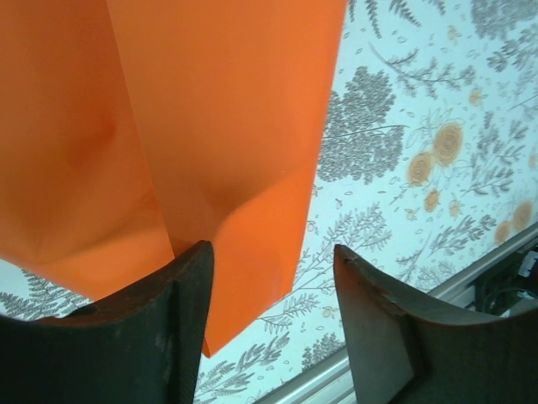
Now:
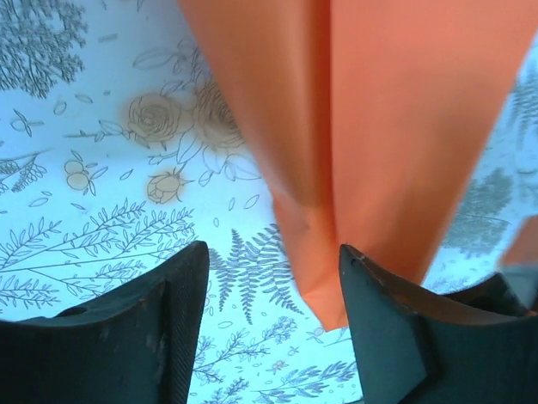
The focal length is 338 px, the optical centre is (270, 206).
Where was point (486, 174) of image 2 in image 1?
[347, 81]
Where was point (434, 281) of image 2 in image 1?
[334, 221]
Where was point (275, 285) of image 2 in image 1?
hidden
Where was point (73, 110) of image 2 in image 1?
out of view
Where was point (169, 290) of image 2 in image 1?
on the gripper
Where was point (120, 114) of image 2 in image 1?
out of view
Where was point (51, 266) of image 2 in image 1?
out of view
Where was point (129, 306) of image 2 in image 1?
on the gripper
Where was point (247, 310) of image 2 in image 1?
hidden
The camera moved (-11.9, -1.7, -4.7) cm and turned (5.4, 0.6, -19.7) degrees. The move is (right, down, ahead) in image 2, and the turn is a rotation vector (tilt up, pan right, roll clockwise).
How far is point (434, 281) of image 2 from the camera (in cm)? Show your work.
Match in image 1: (334, 221)
Lens distortion: small
Corrected for the turn = (334, 221) rotated by (-5.4, -0.6, 19.7) degrees = (317, 273)
Shift in x = 317 - 434 = -117 px
Pixels from centre = 317 - 270 = 47 px
Depth = (focal length · move right - pixels from centre · move ahead) / shift = (338 · (-11.9) - 47 · (-4.7)) / (-117) = (-4022.2 - (-220.9)) / (-117) = -3801.3 / (-117) = 32.5 cm
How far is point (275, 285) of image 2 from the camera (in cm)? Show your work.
Match in image 1: hidden, so can't triangulate
Depth by eye ≈ 24.9 cm
